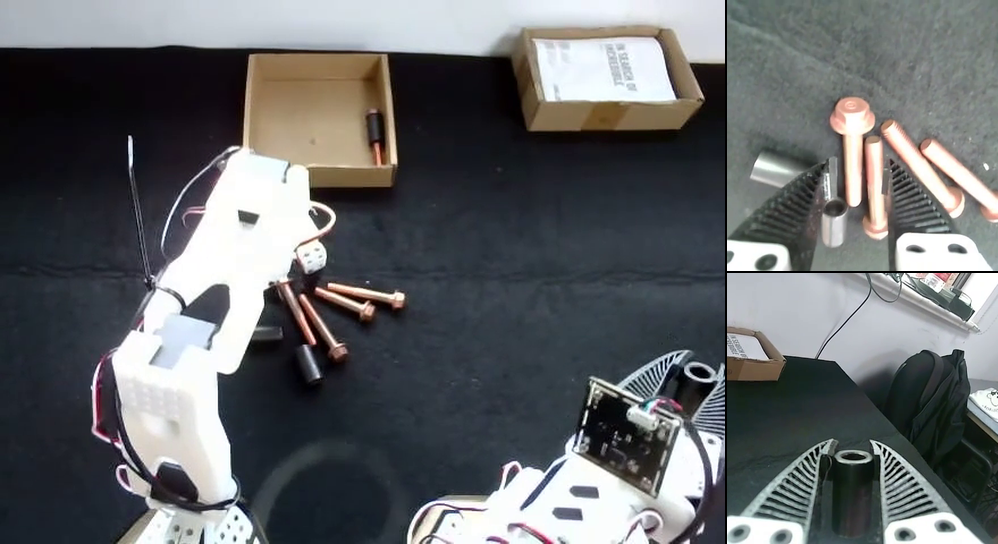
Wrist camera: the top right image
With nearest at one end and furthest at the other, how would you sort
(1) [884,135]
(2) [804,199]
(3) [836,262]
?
(2) [804,199] → (1) [884,135] → (3) [836,262]

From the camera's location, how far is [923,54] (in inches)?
4.16

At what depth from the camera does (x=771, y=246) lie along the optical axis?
7.3 cm

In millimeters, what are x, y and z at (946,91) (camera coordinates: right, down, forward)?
(37, -19, 113)

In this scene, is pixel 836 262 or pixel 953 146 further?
pixel 836 262

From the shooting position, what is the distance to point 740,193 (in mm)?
160

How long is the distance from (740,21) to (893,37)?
64 mm

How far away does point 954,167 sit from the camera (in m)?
0.132

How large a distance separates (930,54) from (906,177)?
0.052 m

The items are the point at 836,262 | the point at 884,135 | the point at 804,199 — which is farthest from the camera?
the point at 836,262

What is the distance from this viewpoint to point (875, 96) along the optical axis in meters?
0.118

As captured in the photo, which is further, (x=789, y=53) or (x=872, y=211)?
(x=872, y=211)

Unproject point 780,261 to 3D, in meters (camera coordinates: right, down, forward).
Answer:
(-0.022, 0.034, 0.069)

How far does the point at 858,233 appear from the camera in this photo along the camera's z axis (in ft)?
0.582

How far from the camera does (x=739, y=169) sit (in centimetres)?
14.9

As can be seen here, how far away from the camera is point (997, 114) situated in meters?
0.117

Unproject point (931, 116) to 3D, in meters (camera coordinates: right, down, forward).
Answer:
(0.032, -0.009, 0.121)

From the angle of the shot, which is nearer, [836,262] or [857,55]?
[857,55]

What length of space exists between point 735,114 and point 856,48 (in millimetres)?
70

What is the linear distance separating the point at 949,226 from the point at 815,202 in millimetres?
50

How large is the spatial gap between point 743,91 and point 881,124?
68 millimetres

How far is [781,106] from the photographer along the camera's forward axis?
12.4 centimetres
